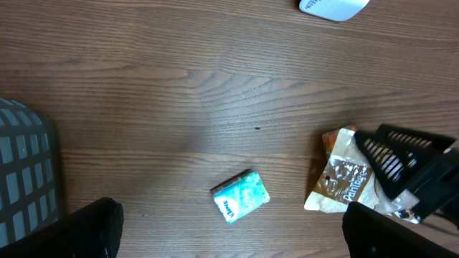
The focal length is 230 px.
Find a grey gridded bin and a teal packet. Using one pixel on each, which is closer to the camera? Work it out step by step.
Grey gridded bin: pixel (31, 190), depth ≈ 23.2 cm
Teal packet: pixel (241, 194), depth ≈ 34.1 cm
Depths: 23.2 < 34.1
Closer: grey gridded bin
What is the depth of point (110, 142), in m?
0.33
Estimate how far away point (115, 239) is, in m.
0.10
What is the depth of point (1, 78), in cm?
30.4
